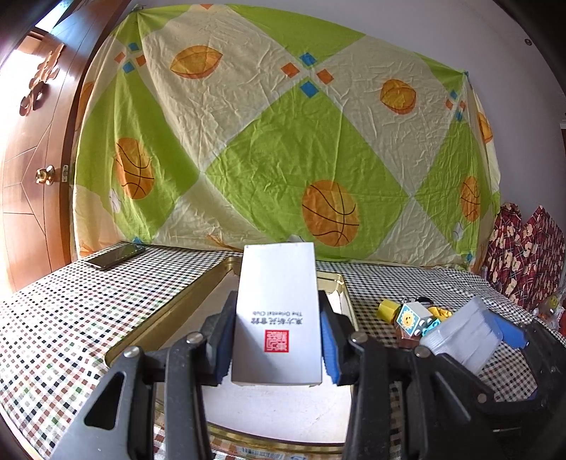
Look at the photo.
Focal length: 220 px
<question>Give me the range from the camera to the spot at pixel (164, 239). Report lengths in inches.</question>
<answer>19.4 inches</answer>
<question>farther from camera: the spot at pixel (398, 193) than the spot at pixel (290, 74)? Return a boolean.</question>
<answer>True</answer>
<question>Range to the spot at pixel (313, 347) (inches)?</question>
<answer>3.4 inches</answer>
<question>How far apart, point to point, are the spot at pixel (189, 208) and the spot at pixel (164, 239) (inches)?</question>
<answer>4.0 inches</answer>
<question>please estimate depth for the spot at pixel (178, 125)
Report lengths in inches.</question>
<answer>17.0 inches</answer>
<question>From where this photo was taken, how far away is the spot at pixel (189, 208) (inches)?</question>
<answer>19.5 inches</answer>
